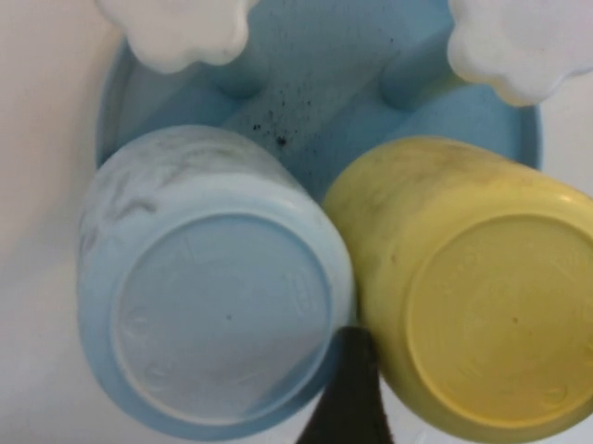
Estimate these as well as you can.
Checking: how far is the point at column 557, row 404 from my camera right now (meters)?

0.109m from the camera.

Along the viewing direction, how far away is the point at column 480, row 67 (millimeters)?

Looks like 123mm.

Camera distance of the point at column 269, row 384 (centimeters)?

That's 11.2cm.

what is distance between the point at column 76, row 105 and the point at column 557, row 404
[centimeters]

The distance is about 24.4cm.

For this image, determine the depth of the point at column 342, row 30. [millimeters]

That's 259mm.

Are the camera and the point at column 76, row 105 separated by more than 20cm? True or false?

True.

